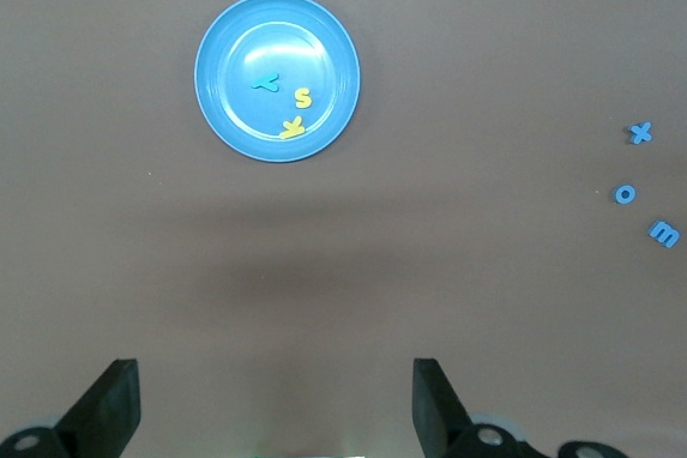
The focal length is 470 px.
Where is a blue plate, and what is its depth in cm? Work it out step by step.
Location: (277, 62)
Endpoints: (194, 77), (359, 77)
Apparent span = 359 - 194 = 165 px
Physical span: about 19.8 cm
Depth = focal length * physical span / apparent span = 470 * 19.8 / 165 = 56.4 cm
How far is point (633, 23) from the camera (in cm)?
56.6
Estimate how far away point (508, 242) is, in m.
0.62
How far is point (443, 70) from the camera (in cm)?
57.8
